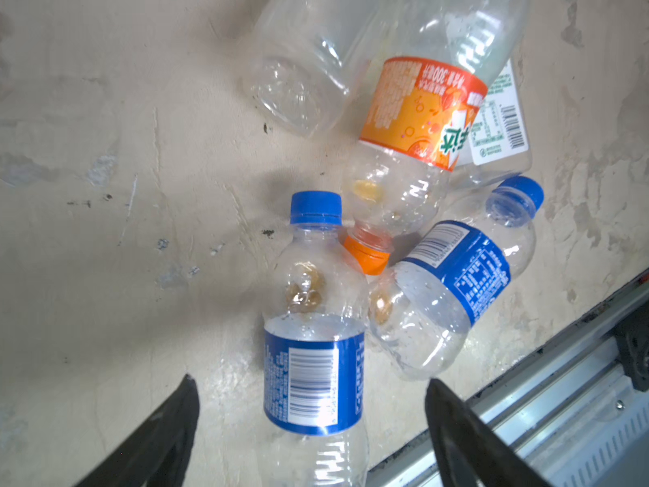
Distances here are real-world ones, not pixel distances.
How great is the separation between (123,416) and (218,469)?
0.215 feet

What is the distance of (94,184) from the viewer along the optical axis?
0.483 feet

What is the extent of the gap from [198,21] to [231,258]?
14.0 centimetres

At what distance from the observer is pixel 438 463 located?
3.56 inches

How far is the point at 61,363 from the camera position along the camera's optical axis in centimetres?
14.4

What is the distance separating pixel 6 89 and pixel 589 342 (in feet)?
1.62

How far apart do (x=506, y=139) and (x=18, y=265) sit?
11.92 inches

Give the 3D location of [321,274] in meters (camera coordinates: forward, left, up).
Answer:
(0.144, 0.002, -0.015)

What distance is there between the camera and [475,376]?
0.24 m

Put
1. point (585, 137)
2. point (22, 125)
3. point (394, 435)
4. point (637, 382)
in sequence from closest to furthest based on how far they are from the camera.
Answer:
point (22, 125) → point (394, 435) → point (585, 137) → point (637, 382)

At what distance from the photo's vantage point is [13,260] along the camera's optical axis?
136 mm

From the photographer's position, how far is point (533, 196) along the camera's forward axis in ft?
0.64

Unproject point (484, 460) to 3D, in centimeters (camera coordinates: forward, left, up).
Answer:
(6.8, -3.8, -4.8)

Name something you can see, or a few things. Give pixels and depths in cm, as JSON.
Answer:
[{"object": "metal rail", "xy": [569, 380], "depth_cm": 28.5}]

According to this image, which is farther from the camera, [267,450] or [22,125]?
[267,450]

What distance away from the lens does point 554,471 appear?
271mm

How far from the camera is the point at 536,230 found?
0.27m

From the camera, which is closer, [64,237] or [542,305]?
[64,237]
